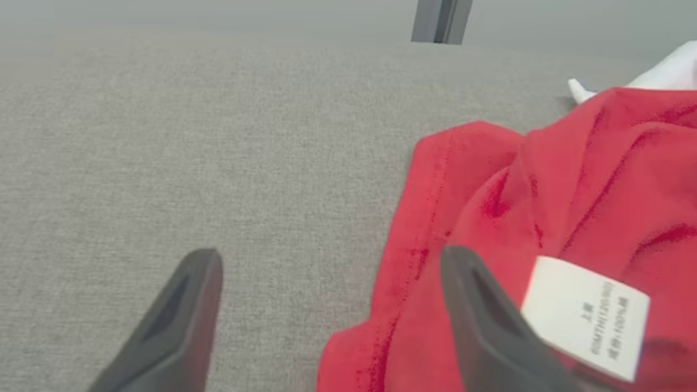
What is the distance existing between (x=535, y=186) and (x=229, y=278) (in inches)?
4.51

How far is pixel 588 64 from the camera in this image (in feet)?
1.390

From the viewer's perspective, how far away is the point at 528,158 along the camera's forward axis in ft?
0.645

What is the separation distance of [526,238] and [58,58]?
0.307 metres

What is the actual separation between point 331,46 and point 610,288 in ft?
0.990

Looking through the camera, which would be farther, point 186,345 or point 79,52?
point 79,52

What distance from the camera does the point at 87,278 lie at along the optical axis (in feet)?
0.661

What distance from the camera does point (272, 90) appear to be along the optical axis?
32.8cm

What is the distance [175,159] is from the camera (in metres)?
0.262

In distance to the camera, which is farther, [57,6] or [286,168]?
[57,6]

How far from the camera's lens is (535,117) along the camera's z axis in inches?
12.84

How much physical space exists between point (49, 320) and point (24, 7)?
2.005 ft

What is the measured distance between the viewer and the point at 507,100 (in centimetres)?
34.3

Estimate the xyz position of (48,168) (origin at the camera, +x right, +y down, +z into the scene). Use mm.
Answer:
(-137, -13, 249)

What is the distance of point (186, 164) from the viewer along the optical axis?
0.260m

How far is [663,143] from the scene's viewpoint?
21.9 centimetres

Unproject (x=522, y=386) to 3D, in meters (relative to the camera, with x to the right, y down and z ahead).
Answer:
(0.023, 0.026, 0.072)

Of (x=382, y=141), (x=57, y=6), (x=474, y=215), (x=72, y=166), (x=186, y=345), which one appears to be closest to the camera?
(x=186, y=345)

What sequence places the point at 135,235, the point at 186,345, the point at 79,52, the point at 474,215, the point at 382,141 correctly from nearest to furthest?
1. the point at 186,345
2. the point at 474,215
3. the point at 135,235
4. the point at 382,141
5. the point at 79,52

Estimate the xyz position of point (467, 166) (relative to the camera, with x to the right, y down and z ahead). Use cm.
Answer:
(5.6, -1.4, 25.8)

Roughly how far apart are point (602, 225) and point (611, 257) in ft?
0.042

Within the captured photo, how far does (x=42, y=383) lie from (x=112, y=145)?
13.1 centimetres

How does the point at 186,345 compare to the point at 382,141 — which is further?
the point at 382,141
